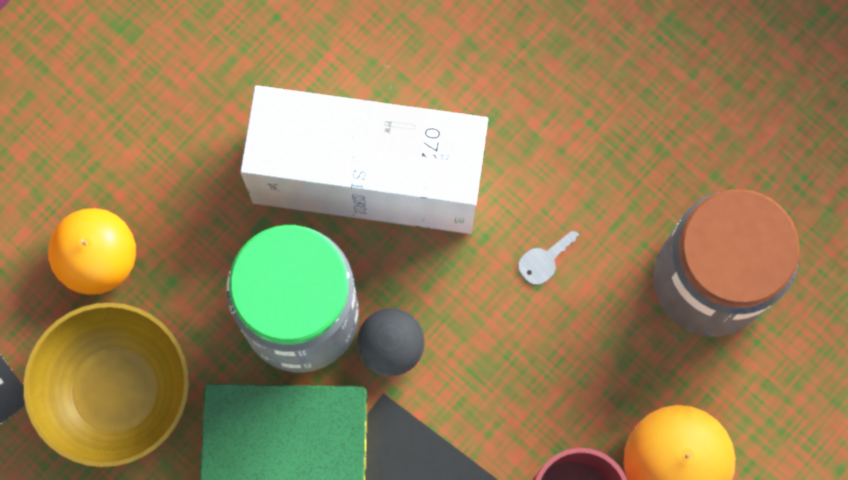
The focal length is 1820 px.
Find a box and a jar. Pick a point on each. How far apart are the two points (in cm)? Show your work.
Box: pixel (363, 159), depth ≈ 124.9 cm
Jar: pixel (294, 298), depth ≈ 119.1 cm
Offset across the image ≈ 10.3 cm
Depth offset = 124.9 - 119.1 = 5.8 cm
Total distance = √(offset across the image² + depth offset²) = √(10.3² + 5.8²) = 11.8 cm
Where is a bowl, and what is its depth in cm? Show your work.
Pixel: (106, 384)
Edge pixels: (24, 385), (187, 385)
Span in pixels = 187 - 24 = 163 px
Physical span ≈ 11.3 cm
Distance = focal length × physical span / span in pixels = 1820 × 11.3 / 163 = 126.2 cm
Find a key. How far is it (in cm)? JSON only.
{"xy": [543, 261], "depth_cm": 133.3}
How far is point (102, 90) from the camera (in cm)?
136.0
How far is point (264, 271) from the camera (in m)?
1.20
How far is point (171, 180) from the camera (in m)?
1.35
